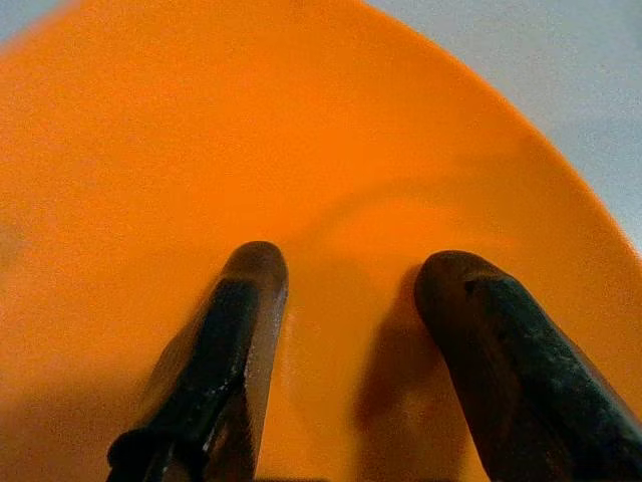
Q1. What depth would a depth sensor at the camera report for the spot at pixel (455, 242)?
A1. 10.5 cm

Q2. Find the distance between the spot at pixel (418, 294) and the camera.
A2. 10.0 cm

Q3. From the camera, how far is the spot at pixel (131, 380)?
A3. 9.1 cm

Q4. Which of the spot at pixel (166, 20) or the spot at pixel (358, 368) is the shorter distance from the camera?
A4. the spot at pixel (358, 368)

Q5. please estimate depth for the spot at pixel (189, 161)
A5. 11.2 cm

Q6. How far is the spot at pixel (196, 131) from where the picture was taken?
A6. 11.5 cm

